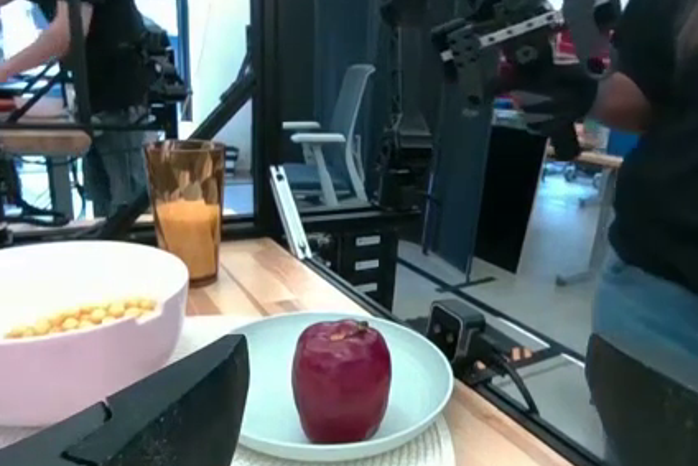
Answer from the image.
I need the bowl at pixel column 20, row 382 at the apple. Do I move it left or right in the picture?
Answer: Right.
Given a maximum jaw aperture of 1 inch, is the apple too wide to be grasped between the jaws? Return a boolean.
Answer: True
